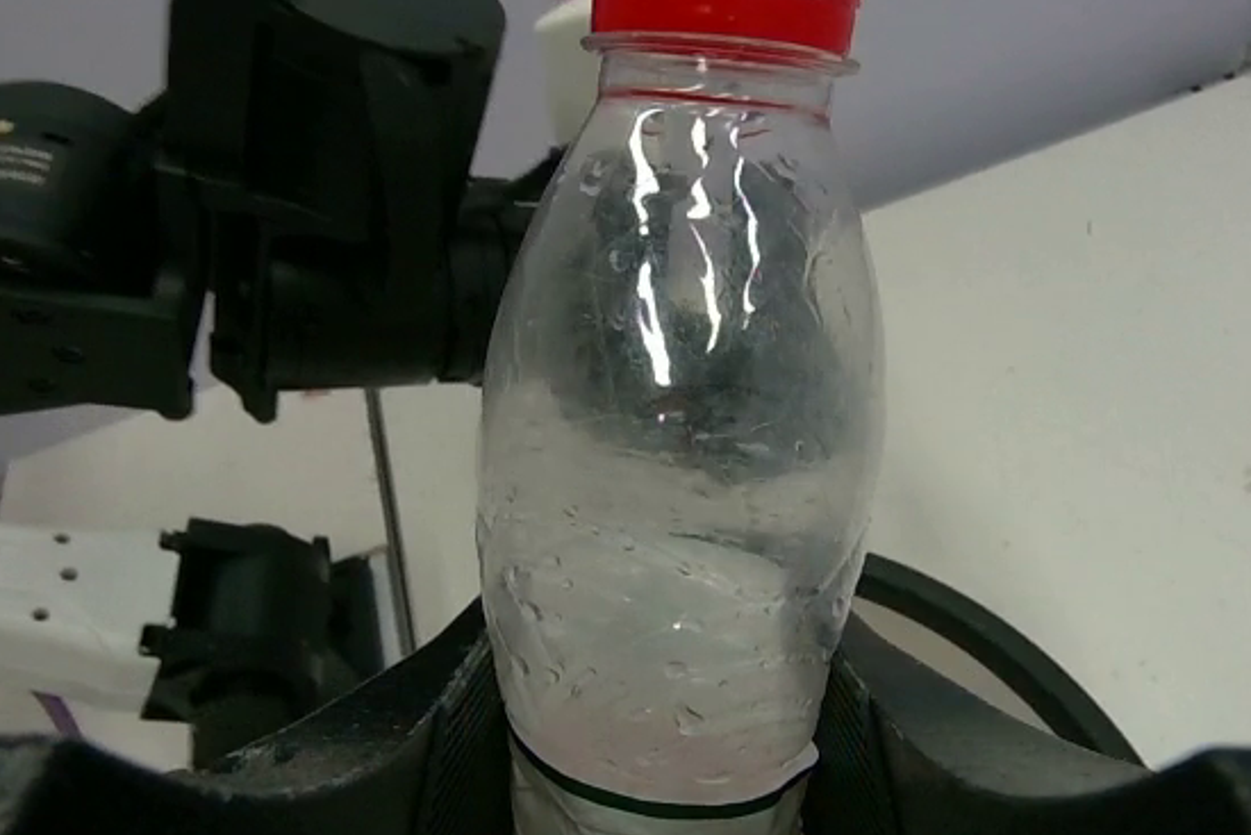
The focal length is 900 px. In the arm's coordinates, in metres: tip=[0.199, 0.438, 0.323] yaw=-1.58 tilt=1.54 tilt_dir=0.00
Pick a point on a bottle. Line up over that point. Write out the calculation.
Bottle: at (685, 474)
Where the gripper would land: (660, 572)
Offset right in the image ≈ 0.013 m
Offset up in the image ≈ -0.022 m (as if seen from straight overhead; perspective puts the point's pixel above the landing spot)
Image right, in the arm's axes = (cos(yaw), sin(yaw)) = (cos(-1.58), sin(-1.58)) = (-0.009, -1.000)
Image up, in the arm's axes = (-sin(yaw), cos(yaw)) = (1.000, -0.009)
Move = offset right × image right + offset up × image up = 0.013 × (-0.009, -1.000) + (-0.022) × (1.000, -0.009) = (-0.022, -0.013) m
New position = tip + move = (0.199, 0.438) + (-0.022, -0.013) = (0.177, 0.425) m
Length of the move = √((-0.022)² + (-0.013)²) = 0.026 m
Lined up before the move (within 0.02 m)? 0.026 ≥ 0.02, so no
